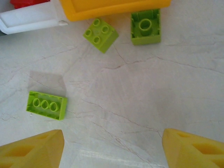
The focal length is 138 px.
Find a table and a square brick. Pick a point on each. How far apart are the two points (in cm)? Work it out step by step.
Table: pixel (140, 98), depth ≈ 16.4 cm
Square brick: pixel (100, 34), depth ≈ 16.8 cm
Offset across the image ≈ 9.1 cm
Depth offset = 16.8 − 16.4 = 0.4 cm
Straight-line distance = √(offset across the image² + depth offset²) = √(9.1² + 0.4²) = 9.1 cm
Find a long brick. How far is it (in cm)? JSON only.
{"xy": [46, 105], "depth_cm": 19.7}
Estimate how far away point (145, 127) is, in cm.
15.9
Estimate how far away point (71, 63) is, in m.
0.202
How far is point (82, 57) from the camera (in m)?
0.196
